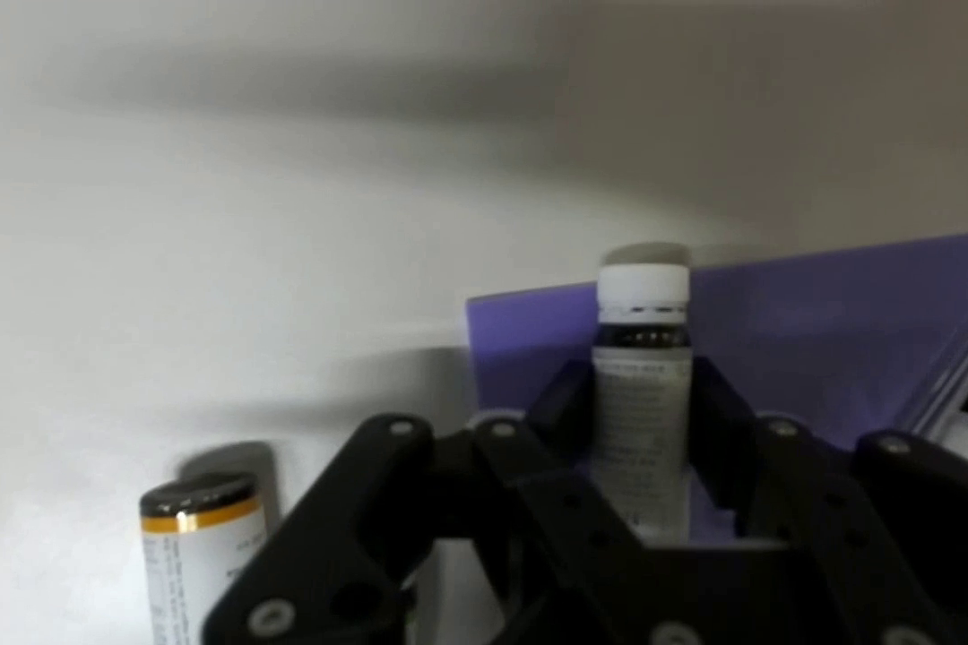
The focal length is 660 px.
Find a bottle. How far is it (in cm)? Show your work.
Location: (641, 352)
Edge pixels: (595, 402), (688, 404)
Size in the image = √((688 - 595)² + (404 - 402)²) = 93 px
Real size ≈ 2.2 cm
Distance from the camera = focal length × real size / size in the image = 660 × 2.2 / 93 = 15.6 cm
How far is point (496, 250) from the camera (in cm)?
16.8
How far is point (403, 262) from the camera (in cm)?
16.3
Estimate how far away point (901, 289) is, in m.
0.195
